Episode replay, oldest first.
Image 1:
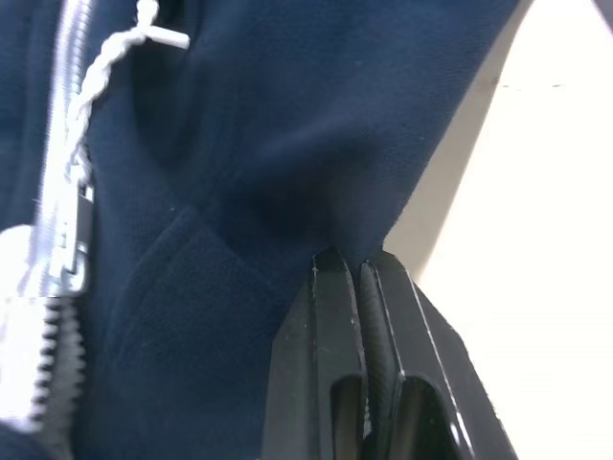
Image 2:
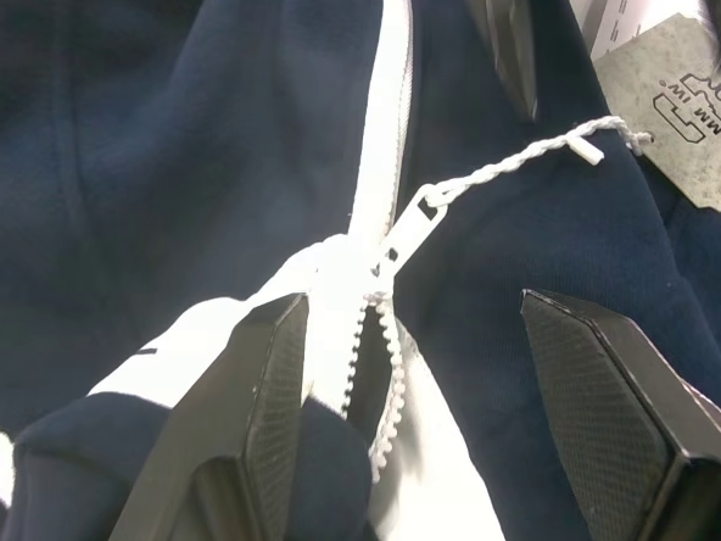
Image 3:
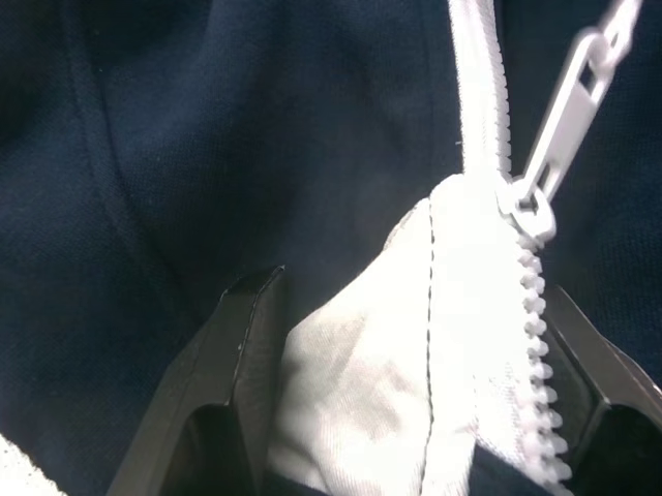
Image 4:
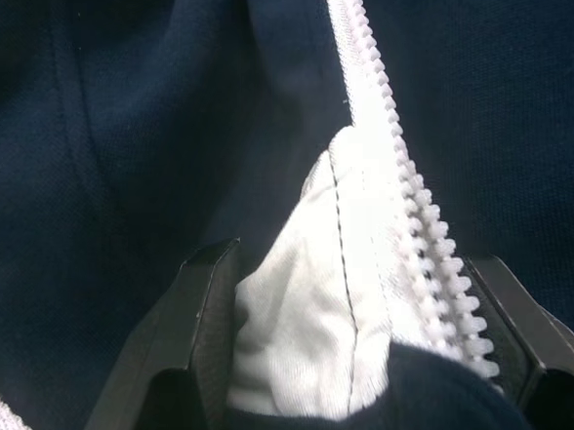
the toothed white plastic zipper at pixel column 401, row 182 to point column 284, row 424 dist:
5 cm.
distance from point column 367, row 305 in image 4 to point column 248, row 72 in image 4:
7 cm.
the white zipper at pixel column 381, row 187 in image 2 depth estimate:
14 cm.
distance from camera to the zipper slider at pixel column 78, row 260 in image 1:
10 cm.
